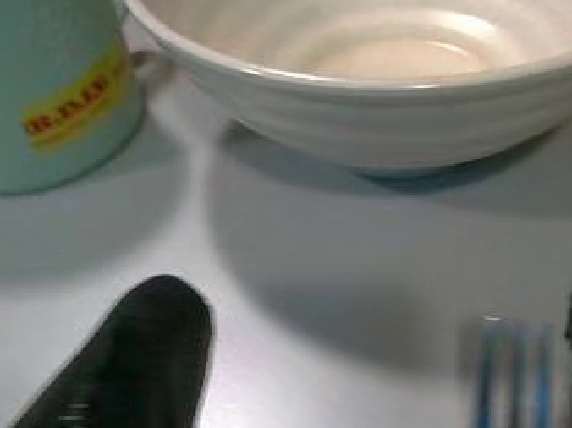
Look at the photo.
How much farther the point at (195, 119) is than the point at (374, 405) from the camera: 87 mm.
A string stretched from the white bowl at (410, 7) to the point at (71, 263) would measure 148 mm.
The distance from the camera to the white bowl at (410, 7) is 251 mm.
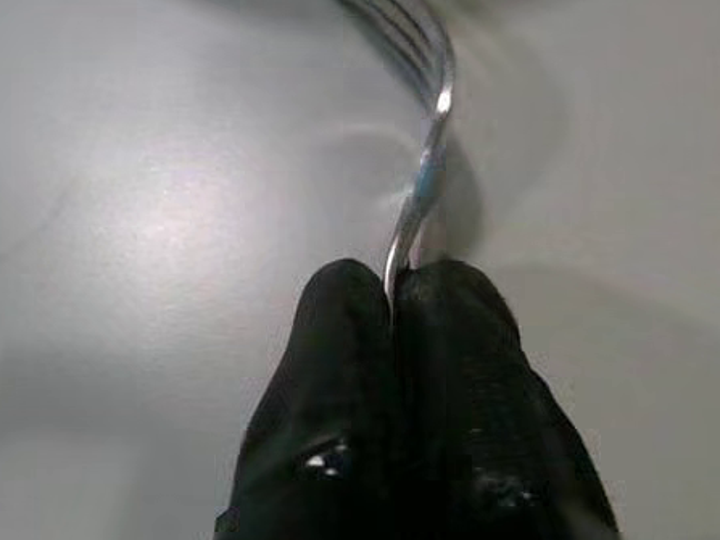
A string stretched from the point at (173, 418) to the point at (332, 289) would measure 39 mm.
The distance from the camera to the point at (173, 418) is 106 mm.
